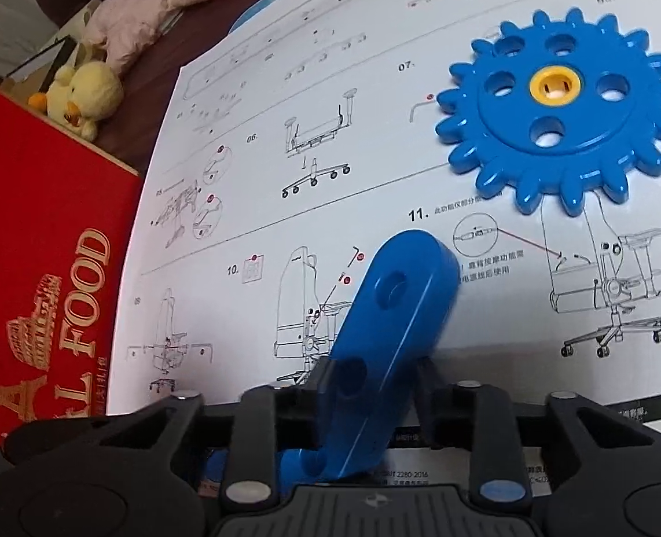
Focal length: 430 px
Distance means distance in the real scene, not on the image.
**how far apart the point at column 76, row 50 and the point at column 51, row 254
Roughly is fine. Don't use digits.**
Seventy centimetres.

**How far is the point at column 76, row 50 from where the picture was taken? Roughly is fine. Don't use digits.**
Seventy-five centimetres.

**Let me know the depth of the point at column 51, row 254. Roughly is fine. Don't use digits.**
Thirty-three centimetres.

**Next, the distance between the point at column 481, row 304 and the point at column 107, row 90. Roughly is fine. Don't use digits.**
Seventy centimetres.

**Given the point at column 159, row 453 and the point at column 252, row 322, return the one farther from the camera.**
The point at column 252, row 322.

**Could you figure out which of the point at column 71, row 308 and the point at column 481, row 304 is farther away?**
The point at column 71, row 308.

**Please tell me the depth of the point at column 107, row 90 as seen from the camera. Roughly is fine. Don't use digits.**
Sixty-two centimetres.

